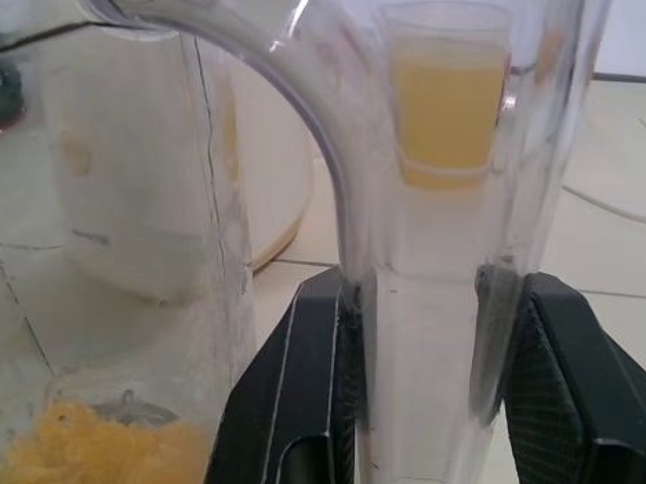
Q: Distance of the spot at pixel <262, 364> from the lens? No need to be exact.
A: 7 centimetres
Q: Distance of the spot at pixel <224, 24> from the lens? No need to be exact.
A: 6 centimetres
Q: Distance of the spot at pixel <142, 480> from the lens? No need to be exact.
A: 13 centimetres
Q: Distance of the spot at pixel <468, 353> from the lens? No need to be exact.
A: 8 centimetres
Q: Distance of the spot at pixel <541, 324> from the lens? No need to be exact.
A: 7 centimetres
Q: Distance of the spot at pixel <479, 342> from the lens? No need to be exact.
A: 8 centimetres
